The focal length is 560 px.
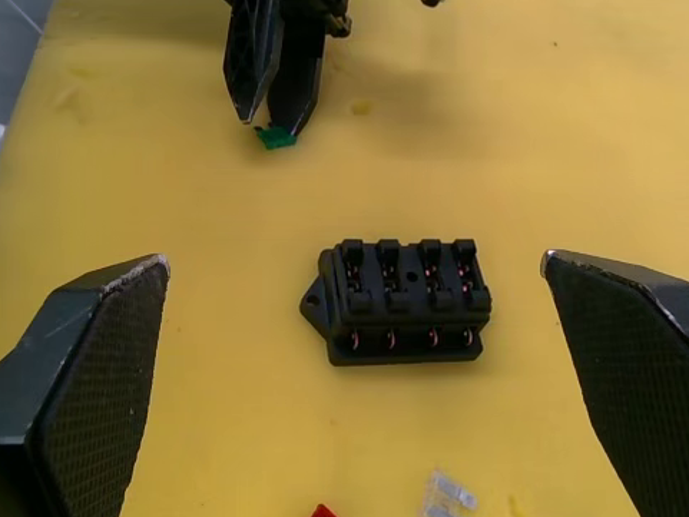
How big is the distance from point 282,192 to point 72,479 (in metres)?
0.216

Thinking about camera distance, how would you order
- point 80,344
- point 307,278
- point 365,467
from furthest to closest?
point 307,278 → point 365,467 → point 80,344

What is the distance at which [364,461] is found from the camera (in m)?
0.212

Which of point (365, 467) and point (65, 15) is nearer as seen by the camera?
point (365, 467)

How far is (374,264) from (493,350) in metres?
0.066

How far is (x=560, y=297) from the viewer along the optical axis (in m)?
0.102

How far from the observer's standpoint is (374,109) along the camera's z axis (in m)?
0.317

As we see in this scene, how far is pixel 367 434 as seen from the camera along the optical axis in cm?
21.8

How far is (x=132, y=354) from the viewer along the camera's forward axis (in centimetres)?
8.3

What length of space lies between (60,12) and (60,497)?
33.7 centimetres

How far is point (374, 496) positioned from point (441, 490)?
26 millimetres

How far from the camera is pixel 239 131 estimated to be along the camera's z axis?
0.942 feet

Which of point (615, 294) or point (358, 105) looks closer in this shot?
point (615, 294)

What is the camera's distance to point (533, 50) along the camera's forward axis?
1.246 ft

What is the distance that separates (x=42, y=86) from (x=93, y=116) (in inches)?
1.43

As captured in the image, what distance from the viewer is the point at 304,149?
29.0cm

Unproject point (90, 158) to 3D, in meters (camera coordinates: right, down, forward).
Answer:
(-0.123, -0.048, 0.260)

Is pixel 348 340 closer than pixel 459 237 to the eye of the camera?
Yes

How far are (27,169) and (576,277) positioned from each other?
247 mm

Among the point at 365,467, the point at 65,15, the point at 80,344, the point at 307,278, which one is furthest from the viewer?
the point at 65,15

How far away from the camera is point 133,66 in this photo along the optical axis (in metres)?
0.299

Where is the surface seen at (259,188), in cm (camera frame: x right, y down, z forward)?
(-4.2, -3.4, 27.0)

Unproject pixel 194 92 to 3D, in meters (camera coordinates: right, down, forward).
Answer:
(-0.082, -0.090, 0.296)
